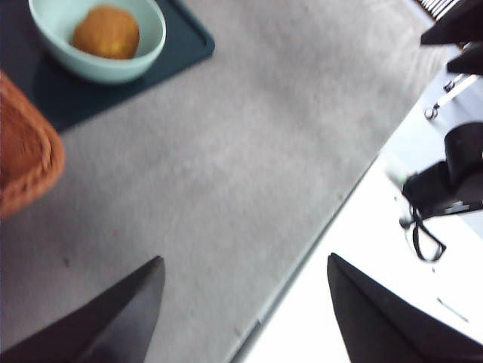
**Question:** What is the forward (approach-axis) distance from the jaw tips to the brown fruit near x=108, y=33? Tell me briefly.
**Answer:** 255 millimetres or so.

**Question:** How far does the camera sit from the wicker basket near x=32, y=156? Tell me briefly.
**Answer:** Around 250 millimetres.

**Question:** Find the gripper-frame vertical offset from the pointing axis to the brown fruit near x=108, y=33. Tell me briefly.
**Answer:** A correction of 88 millimetres up.

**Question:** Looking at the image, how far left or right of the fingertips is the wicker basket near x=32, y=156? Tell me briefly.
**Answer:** Just about 157 millimetres to the left.

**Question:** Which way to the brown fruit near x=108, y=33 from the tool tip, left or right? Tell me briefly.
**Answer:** Hmm, left.

